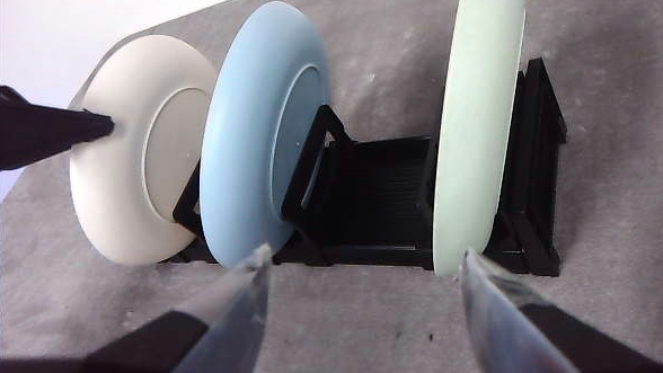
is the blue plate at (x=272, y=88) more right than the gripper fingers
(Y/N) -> N
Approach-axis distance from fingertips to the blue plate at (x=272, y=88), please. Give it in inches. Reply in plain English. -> It's 7 inches.
